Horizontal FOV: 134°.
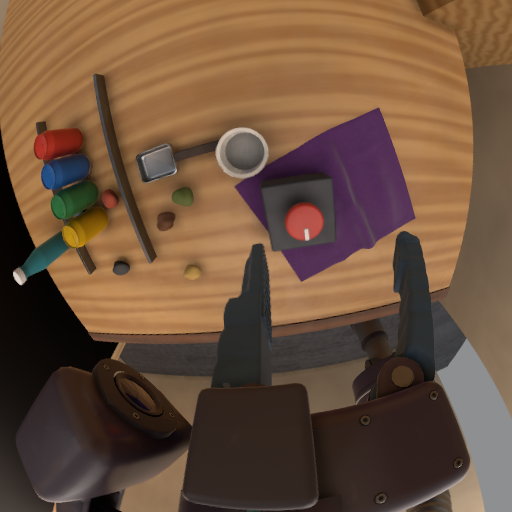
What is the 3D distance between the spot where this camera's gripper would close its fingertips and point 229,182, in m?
0.207

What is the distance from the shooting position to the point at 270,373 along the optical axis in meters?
0.116

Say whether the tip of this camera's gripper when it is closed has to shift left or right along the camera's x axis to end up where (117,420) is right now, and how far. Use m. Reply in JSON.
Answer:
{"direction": "left", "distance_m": 0.053}

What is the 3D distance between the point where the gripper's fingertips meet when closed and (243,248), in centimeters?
21.8

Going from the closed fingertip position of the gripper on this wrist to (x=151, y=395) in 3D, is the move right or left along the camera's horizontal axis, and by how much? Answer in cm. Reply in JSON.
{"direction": "left", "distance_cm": 5.5}

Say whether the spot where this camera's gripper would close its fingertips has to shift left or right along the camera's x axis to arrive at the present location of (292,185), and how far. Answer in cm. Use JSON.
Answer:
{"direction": "right", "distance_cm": 4.3}

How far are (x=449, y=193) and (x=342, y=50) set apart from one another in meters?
0.367

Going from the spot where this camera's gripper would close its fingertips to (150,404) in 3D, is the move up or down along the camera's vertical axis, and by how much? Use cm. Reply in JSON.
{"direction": "down", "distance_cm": 5.6}

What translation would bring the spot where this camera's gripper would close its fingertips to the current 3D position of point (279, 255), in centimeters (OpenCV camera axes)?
(3.6, -0.4, 22.1)

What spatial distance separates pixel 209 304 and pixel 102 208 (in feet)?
1.059

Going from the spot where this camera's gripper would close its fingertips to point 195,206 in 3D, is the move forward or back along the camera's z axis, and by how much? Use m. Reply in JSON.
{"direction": "forward", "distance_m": 0.174}

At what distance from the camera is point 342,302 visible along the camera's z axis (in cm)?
48.4

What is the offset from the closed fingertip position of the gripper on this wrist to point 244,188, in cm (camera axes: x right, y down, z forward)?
(-3.0, -11.8, 15.6)

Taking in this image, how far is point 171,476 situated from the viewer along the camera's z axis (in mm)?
1109

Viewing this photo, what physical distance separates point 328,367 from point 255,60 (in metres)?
2.347

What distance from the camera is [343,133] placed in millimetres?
305

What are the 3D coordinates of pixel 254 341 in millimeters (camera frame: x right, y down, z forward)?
(-1, 41, 100)

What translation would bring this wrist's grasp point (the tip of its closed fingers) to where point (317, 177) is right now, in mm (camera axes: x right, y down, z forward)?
(82, -121, 101)

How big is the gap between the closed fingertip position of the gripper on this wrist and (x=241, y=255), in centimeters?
22.6

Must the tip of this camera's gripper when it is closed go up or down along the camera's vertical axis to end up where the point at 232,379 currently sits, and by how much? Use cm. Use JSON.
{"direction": "down", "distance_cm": 5.0}
